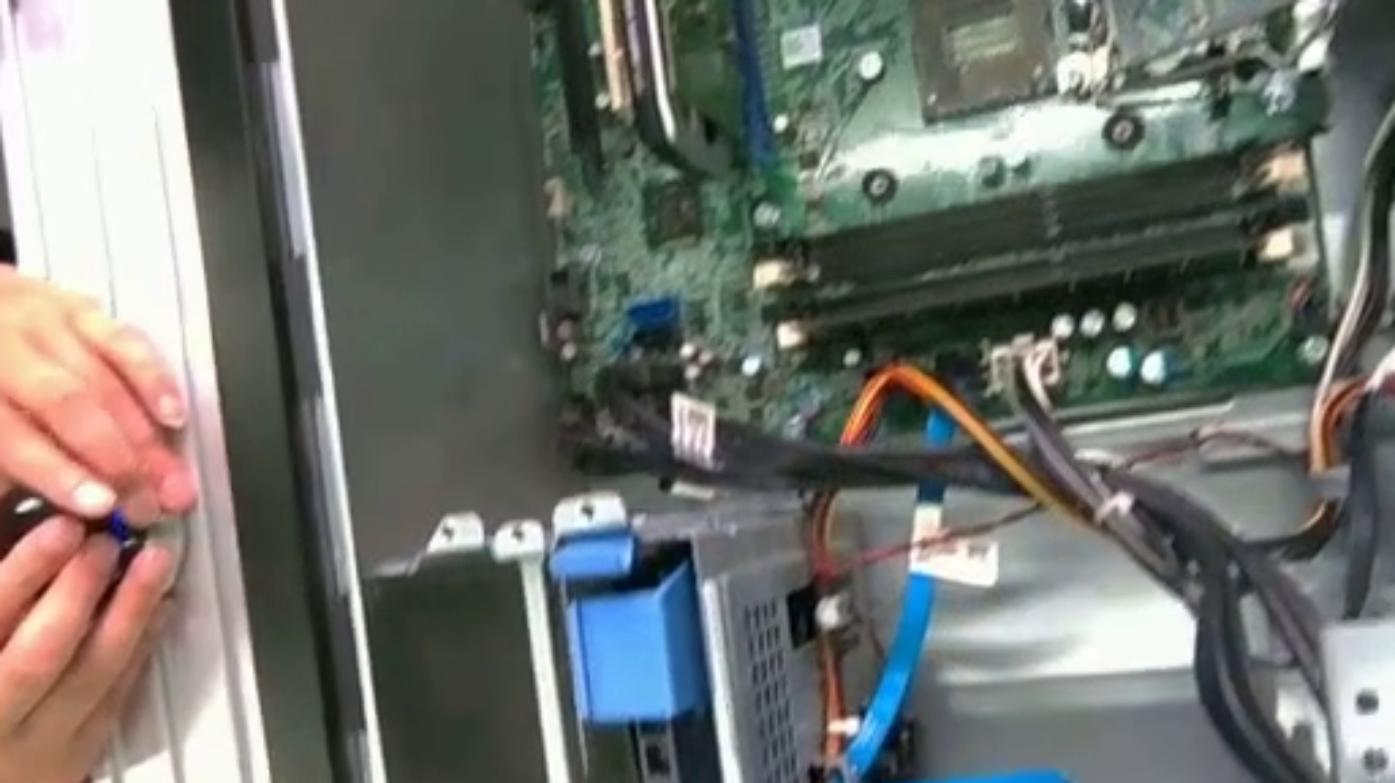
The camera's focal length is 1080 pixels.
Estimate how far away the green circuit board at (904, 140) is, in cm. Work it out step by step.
Physical size ≈ 24.8 cm
Endpoints: (545, 140), (1306, 140)
Size in pixels = 1306 − 545 = 761 px
Distance from the camera = focal length × physical size ÷ size in pixels = 1080 × 24.8 ÷ 761 = 35.2 cm
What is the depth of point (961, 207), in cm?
33.3
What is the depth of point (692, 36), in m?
0.312
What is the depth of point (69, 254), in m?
0.500
